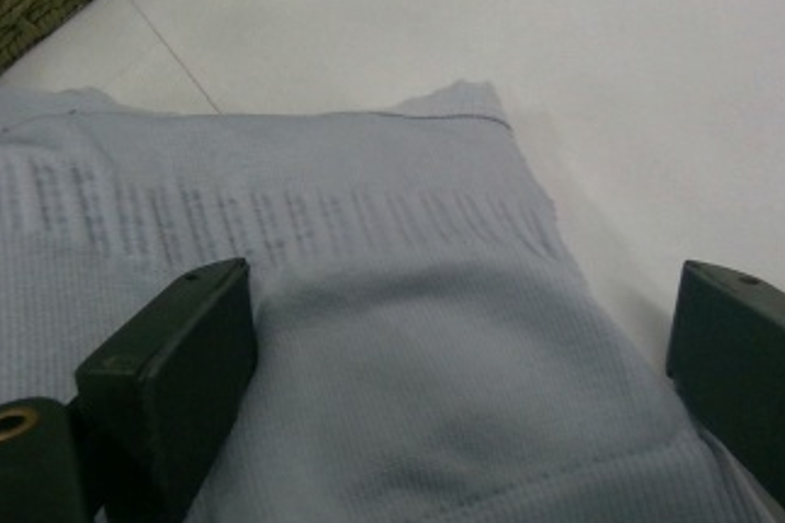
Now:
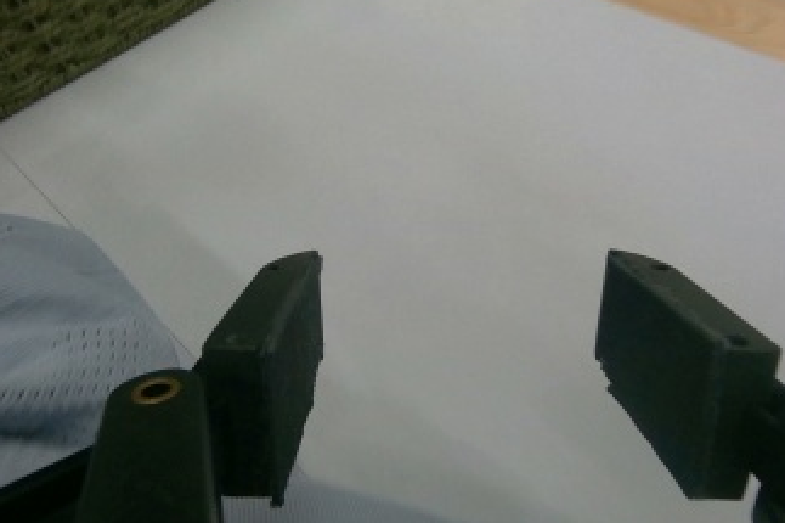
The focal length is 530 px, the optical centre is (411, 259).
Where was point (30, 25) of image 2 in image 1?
out of view
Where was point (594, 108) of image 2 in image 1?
out of view
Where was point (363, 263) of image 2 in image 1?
[601, 134]
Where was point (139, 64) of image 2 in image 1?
out of view
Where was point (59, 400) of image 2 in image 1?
hidden
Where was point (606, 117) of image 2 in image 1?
out of view
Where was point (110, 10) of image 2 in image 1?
out of view
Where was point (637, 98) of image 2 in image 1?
out of view
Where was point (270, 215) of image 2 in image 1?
[451, 61]
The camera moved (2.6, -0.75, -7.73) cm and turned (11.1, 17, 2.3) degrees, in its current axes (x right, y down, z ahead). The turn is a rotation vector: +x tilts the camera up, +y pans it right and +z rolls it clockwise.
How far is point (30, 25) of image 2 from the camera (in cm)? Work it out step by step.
Match in image 1: out of view, so can't triangulate
Depth ≈ 28.1 cm
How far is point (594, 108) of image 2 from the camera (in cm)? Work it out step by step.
Match in image 1: out of view, so can't triangulate
Depth ≈ 26.4 cm
